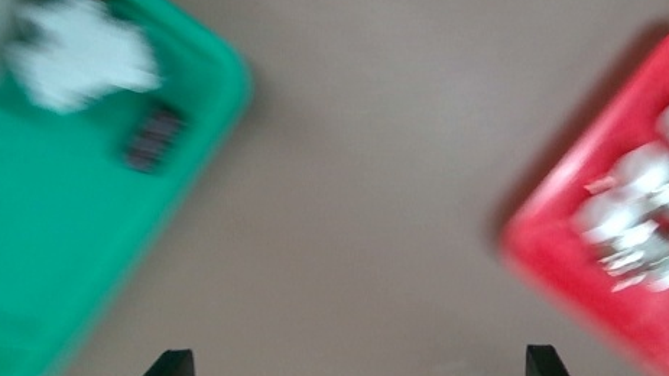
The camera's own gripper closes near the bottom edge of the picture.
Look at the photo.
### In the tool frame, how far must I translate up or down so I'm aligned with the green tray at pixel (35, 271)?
6.2 centimetres down

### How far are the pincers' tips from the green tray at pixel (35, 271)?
39.7 centimetres

